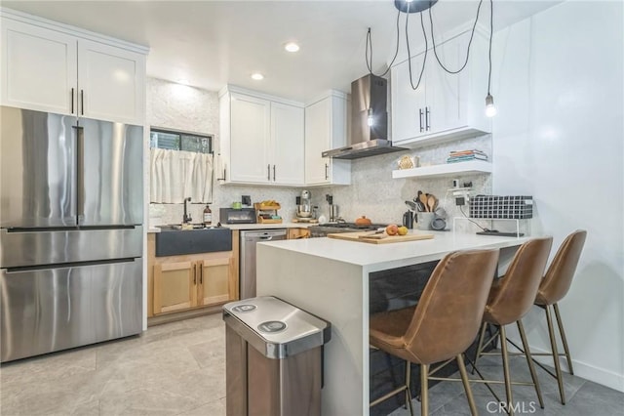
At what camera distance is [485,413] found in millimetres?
1706

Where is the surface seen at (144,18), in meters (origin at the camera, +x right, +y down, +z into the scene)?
(-1.29, -1.46, 2.38)

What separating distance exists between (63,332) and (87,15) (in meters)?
2.44

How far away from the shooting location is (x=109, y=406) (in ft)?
5.80

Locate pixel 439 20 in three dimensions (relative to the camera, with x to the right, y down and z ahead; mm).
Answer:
(985, -1445, 2396)

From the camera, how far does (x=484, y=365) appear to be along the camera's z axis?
87.8 inches

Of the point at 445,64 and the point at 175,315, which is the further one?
the point at 175,315

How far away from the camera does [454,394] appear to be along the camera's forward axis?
1.88m

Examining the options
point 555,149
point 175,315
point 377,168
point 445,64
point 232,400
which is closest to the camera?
point 232,400

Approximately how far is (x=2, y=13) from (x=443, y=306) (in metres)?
3.46

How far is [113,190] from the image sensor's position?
8.48 feet

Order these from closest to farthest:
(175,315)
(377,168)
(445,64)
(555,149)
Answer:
(555,149)
(445,64)
(175,315)
(377,168)

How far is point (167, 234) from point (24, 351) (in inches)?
50.5

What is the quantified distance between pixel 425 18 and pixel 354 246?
1.89 meters

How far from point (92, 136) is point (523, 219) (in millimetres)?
3370

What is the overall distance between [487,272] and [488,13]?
6.97ft

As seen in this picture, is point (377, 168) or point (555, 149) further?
point (377, 168)

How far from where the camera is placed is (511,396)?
1688 millimetres

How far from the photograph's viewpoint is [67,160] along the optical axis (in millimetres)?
2408

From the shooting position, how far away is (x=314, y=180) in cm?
416

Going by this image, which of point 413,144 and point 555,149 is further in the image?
point 413,144

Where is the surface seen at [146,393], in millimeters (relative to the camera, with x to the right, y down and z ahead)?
(-1015, 1134, 1900)

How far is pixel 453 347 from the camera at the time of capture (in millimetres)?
1191
